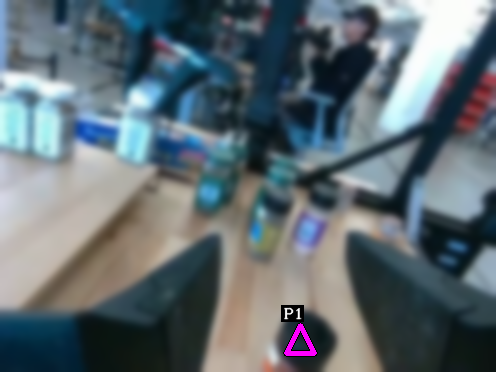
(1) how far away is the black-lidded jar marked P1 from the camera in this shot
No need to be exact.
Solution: 25 centimetres
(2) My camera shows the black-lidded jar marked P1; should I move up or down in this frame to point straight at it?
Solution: Down
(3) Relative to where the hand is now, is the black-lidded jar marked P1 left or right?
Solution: Right
